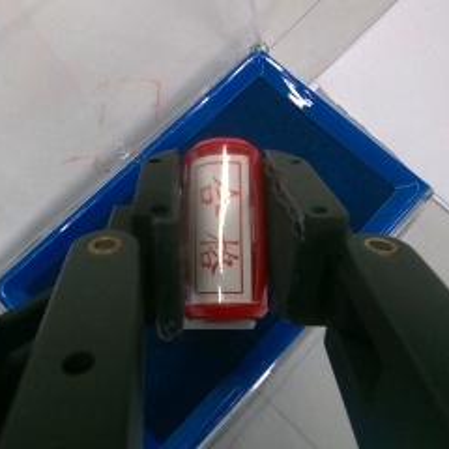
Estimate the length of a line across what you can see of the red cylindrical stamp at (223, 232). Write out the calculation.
Actual size ≈ 4.8 cm
Edge pixels: (220, 139), (226, 320)
Size in the image = √((226 - 220)² + (320 - 139)²) = 181 px
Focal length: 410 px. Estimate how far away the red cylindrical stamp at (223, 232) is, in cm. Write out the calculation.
Distance = focal length · actual size / size in the image = 410 · 4.8 / 181 = 10.9 cm
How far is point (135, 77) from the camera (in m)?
0.17
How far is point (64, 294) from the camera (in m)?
0.07
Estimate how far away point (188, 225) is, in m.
0.11
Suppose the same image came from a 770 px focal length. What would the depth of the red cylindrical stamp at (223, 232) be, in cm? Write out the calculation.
Distance = focal length · actual size / size in the image = 770 · 4.8 / 181 = 20.4 cm
